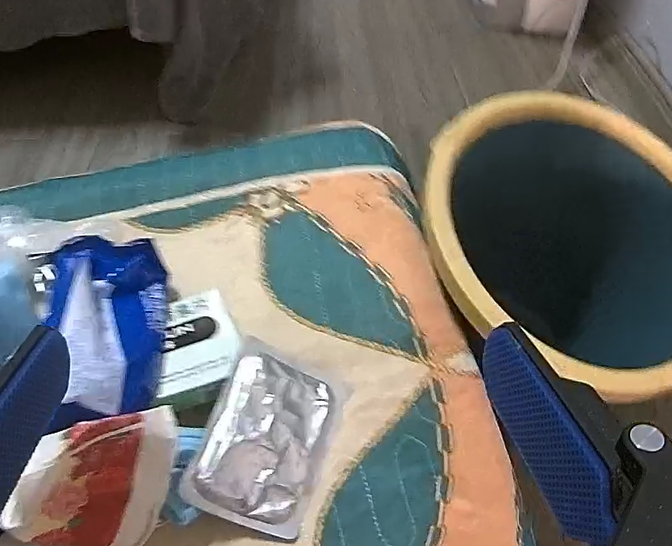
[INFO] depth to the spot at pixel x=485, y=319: 28.0 cm.
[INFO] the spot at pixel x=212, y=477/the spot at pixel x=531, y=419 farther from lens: The spot at pixel x=212, y=477.
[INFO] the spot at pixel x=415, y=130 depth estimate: 75.5 cm.
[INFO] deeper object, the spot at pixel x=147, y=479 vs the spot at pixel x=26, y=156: The spot at pixel x=26, y=156.
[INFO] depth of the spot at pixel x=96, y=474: 20.3 cm.
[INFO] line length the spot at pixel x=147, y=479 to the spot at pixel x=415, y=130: 65.5 cm.
